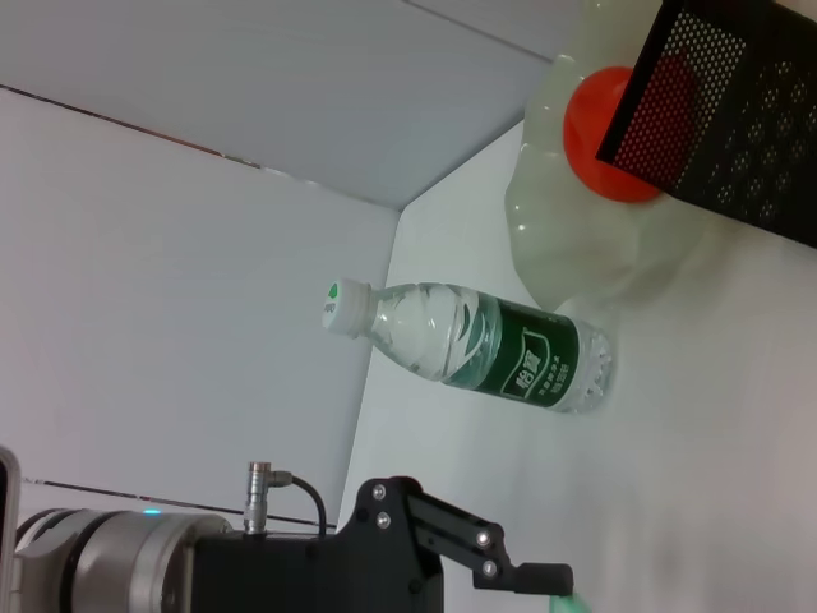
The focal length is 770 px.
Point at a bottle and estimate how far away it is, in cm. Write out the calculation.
Location: (461, 337)
Endpoints: (328, 299), (607, 379)
Size in pixels = sqrt((607 - 328)^2 + (379 - 299)^2) = 290 px
Real size: about 17.7 cm
Depth = focal length * real size / size in pixels = 770 * 17.7 / 290 = 47.0 cm
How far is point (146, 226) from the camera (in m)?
0.883
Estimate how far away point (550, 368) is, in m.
0.456
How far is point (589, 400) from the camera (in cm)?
47.5
